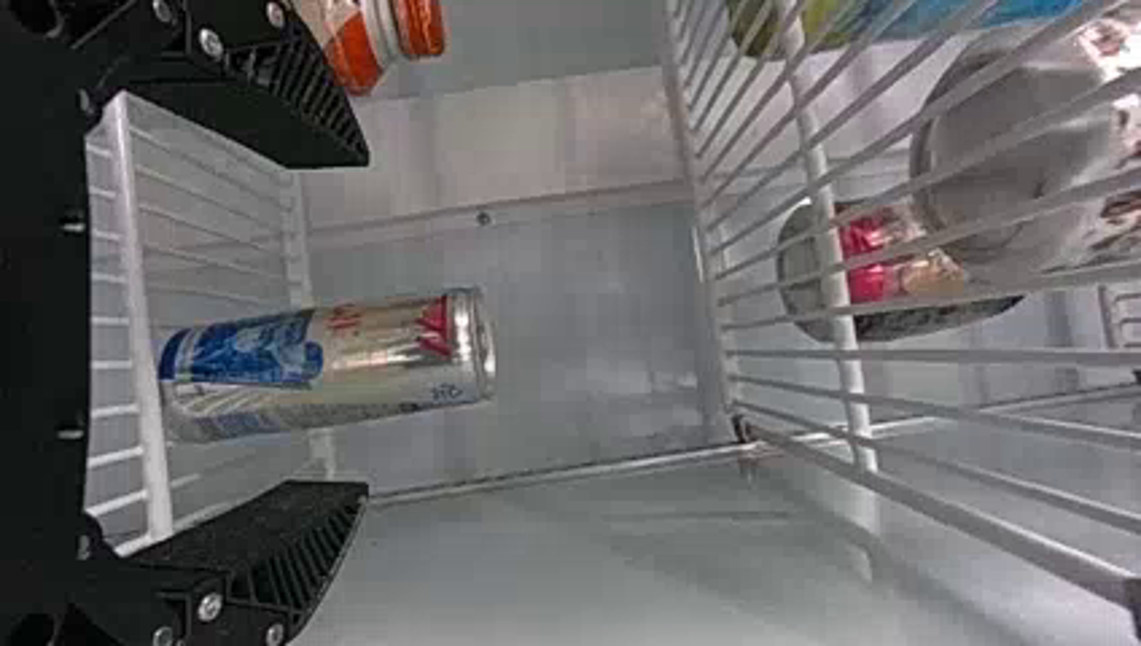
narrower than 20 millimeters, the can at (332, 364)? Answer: no
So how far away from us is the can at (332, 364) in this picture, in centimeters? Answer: About 23.9 centimeters from the camera.
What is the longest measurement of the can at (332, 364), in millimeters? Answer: It comes to about 136 millimeters.
